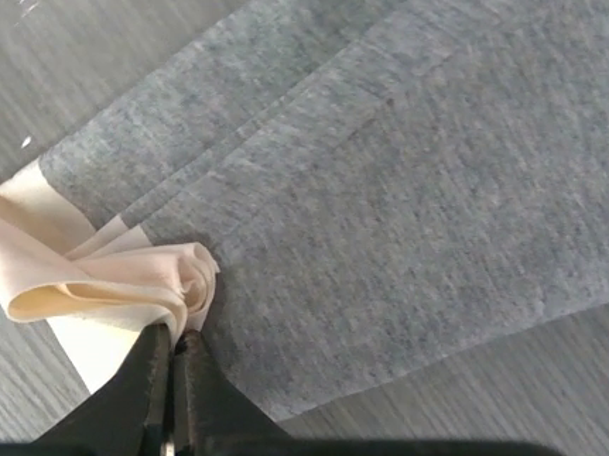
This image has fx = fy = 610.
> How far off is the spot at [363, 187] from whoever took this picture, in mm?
143 mm
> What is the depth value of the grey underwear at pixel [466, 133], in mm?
140 mm
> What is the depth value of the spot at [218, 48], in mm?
143 mm
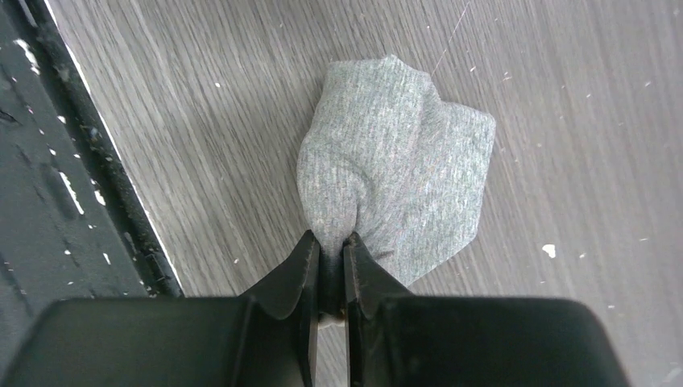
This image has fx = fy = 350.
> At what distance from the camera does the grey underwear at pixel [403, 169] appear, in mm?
153 mm
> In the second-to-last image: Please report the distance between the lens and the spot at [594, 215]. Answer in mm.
141 mm
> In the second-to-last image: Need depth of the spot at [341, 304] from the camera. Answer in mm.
148 mm
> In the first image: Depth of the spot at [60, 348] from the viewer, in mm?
160 mm
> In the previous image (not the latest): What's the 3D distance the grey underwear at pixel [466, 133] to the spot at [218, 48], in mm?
58 mm
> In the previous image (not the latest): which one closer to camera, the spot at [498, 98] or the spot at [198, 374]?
the spot at [198, 374]
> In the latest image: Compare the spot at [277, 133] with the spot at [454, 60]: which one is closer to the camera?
the spot at [277, 133]
